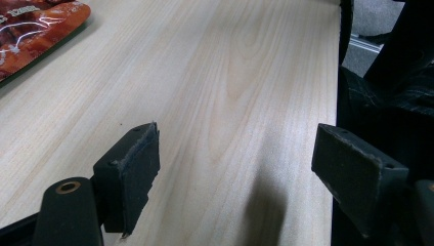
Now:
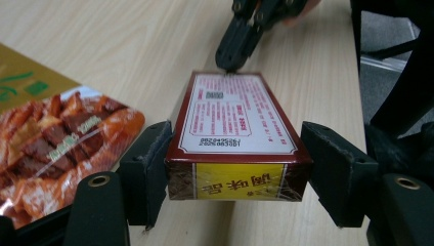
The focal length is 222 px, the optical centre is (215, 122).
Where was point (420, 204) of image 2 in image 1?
on the gripper
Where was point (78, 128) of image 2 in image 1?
[8, 12]
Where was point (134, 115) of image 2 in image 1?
[79, 8]
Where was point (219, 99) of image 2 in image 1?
out of view
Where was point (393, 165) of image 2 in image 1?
[368, 106]
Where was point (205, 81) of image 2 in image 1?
out of view
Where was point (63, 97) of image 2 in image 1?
out of view
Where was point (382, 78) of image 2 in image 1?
hidden
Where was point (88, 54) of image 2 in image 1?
out of view
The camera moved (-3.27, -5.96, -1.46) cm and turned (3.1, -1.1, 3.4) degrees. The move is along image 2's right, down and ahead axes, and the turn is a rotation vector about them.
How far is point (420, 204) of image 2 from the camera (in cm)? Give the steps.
Same point in image 1: it moves with the camera, so can't triangulate
Depth: about 5.4 cm
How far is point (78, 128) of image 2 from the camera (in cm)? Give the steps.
Same point in image 1: (8, 12)
Lens distortion: small
With the camera's turn undone = (8, 12) rotated by (-3.1, 1.1, -3.4) degrees = (15, 40)
Shift in y = 40 - 128 = -88 px
Pixels from centre = 40 - 122 = -82 px
Depth = (focal length * move down - pixels from centre * move ahead) / shift = (222 * (-5.96) - (-82) * (-1.46)) / (-88) = (-1323.12 - 119.72) / (-88) = -1442.84 / (-88) = 16.4 cm
